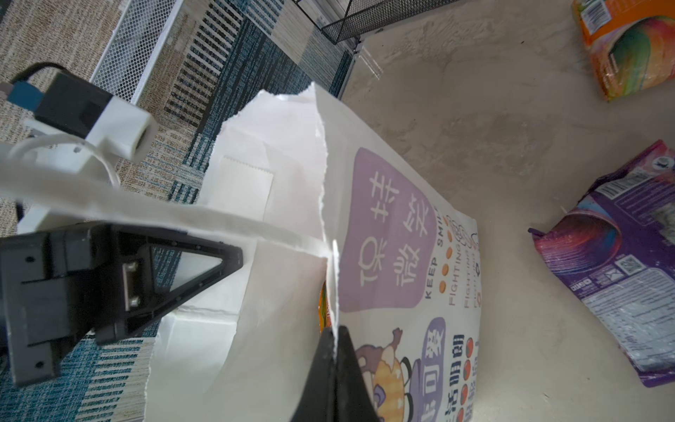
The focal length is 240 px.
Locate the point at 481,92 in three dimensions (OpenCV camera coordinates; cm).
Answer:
(22.0, -16.2, 35.4)

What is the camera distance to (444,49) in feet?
1.39

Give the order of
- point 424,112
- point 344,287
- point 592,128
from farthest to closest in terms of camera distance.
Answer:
point 424,112, point 592,128, point 344,287

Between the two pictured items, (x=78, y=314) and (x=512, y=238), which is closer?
(x=78, y=314)

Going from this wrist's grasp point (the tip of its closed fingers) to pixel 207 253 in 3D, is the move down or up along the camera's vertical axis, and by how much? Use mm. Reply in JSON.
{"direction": "up", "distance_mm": 19}

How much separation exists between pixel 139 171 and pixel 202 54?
9.60 inches

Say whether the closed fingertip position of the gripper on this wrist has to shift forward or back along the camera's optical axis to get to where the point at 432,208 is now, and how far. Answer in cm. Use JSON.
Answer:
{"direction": "forward", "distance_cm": 6.6}

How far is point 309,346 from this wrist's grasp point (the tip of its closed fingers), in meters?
0.17

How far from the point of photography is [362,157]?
0.11 meters

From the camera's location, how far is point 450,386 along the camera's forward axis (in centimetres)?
17.4

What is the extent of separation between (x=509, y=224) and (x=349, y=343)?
0.940ft

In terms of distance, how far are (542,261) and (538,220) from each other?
1.70 inches

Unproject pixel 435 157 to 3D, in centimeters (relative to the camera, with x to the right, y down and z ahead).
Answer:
(16.0, -7.5, 37.4)

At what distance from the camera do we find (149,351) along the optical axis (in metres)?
0.52

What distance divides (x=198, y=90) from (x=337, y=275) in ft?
1.75

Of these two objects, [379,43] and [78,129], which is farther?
[379,43]

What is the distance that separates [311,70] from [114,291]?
62.3cm

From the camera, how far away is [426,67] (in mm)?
438

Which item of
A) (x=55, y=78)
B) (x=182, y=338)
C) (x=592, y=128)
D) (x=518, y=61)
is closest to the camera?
(x=55, y=78)

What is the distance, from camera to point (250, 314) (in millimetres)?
205

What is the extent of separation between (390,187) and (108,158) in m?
0.17

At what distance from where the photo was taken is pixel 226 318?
193mm

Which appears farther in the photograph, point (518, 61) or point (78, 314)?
point (518, 61)

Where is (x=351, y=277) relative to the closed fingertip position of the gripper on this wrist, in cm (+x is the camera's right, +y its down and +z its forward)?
(0.8, -2.3, 0.6)

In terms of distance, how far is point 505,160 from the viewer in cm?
30.5

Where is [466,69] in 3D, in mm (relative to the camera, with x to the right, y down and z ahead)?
(214, -208, 382)

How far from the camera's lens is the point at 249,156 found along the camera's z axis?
192 mm
